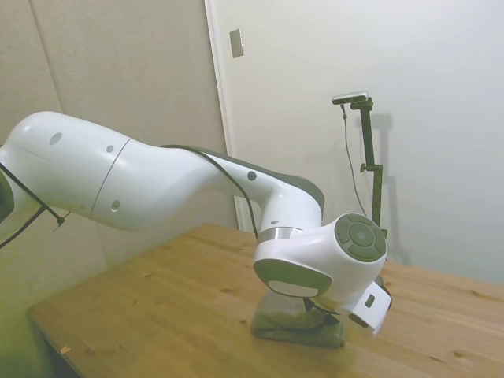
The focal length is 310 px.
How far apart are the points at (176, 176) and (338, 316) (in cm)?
39.1
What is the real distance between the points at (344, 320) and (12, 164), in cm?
53.3
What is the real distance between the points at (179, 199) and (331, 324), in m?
0.432
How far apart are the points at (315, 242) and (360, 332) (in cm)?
25.3
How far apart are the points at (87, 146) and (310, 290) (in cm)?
32.2
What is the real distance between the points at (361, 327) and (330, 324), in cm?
10.7
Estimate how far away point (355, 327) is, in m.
0.537
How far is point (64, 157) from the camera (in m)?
0.320
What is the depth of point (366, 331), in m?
0.518
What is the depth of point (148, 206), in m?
0.344
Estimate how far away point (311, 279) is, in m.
0.402
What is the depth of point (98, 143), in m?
0.336
